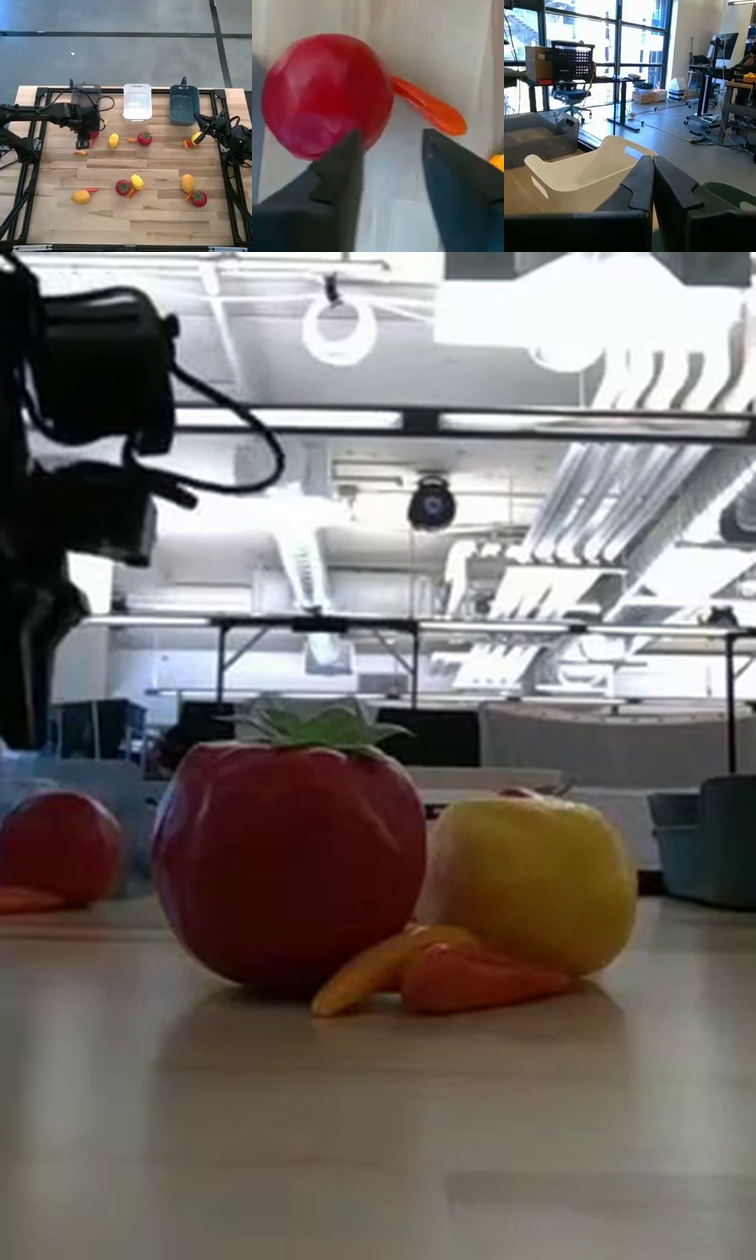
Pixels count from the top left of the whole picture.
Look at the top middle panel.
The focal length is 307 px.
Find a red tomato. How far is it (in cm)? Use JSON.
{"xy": [324, 94], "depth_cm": 13.5}
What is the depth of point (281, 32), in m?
0.191
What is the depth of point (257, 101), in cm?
17.7
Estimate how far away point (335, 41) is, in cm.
14.4
